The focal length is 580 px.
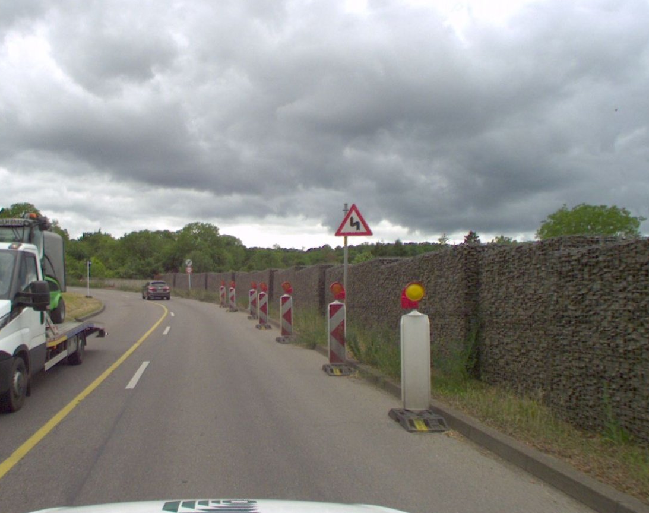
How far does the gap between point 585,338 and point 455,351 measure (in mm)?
2244

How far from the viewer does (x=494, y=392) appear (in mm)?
7740

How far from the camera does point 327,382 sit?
901 centimetres

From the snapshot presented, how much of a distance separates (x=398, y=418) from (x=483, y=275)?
112 inches

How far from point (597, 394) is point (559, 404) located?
739mm

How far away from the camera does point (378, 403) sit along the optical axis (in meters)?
7.54

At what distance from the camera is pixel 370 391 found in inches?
329

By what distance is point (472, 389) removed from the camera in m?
7.93

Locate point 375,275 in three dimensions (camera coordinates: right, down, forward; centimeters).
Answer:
(94, 43, 1300)

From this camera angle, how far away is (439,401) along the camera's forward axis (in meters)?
7.05

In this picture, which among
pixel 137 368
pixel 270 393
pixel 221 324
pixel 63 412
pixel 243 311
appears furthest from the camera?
pixel 243 311

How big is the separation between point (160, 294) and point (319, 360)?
3306cm

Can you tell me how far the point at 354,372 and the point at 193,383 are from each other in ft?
9.00

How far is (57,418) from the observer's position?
20.2 ft

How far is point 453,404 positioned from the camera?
277 inches

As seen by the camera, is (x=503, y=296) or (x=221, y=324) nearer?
(x=503, y=296)

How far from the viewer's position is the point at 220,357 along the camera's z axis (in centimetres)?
1197

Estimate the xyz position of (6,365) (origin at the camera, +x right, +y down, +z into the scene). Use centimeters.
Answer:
(-394, 133, 643)

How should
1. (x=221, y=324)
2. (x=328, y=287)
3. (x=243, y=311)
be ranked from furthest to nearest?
(x=243, y=311) → (x=221, y=324) → (x=328, y=287)

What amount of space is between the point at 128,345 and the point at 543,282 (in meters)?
10.0

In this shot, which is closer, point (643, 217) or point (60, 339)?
point (60, 339)

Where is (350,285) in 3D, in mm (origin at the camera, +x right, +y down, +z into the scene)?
(486, 743, 14989)

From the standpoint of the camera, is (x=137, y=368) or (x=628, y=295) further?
(x=137, y=368)
